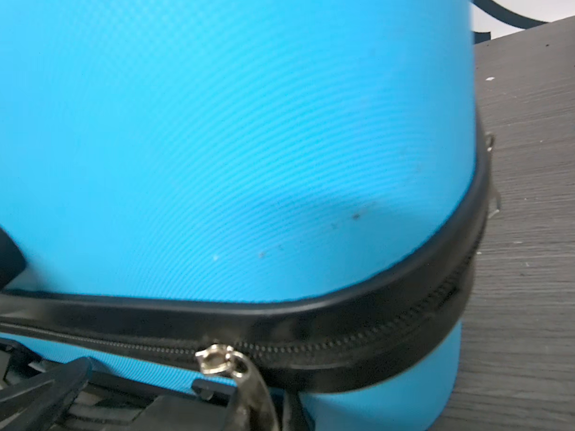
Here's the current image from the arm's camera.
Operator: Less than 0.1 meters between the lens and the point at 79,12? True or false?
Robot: true
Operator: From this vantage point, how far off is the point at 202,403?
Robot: 0.105 meters
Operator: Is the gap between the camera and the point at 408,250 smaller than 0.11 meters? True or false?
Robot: true
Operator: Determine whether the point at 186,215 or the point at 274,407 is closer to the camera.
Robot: the point at 186,215
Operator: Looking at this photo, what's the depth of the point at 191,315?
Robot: 0.079 meters
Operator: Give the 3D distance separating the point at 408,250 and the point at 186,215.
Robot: 0.048 meters
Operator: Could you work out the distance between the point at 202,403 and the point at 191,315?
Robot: 0.044 meters
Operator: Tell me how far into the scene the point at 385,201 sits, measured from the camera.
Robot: 0.062 meters
